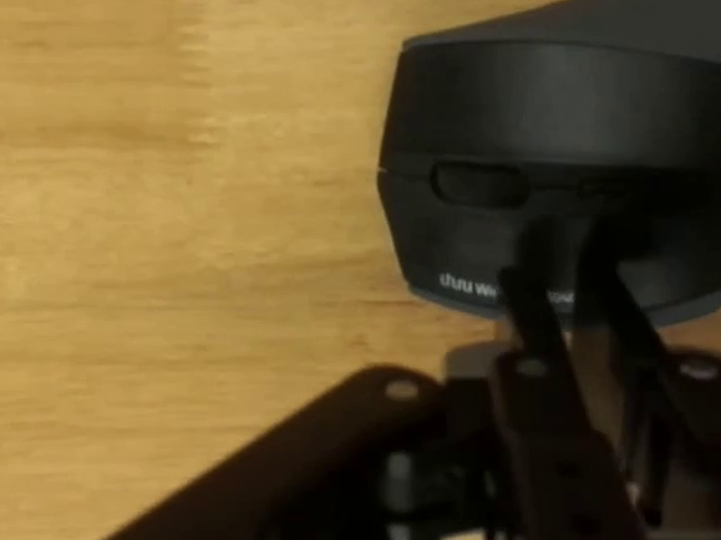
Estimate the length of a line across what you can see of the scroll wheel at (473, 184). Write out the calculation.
Physical size ≈ 1.9 cm
Edges: (431, 182), (529, 188)
Size in pixels = √((529 − 431)² + (188 − 182)²) = 98 px
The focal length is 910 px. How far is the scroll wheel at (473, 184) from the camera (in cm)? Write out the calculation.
Depth = focal length × physical size ÷ size in pixels = 910 × 1.9 ÷ 98 = 17.6 cm
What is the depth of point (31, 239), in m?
0.199
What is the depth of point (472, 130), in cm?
16.9
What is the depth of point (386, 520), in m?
0.122
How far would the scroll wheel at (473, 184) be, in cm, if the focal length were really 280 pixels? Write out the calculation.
Depth = focal length × physical size ÷ size in pixels = 280 × 1.9 ÷ 98 = 5.4 cm
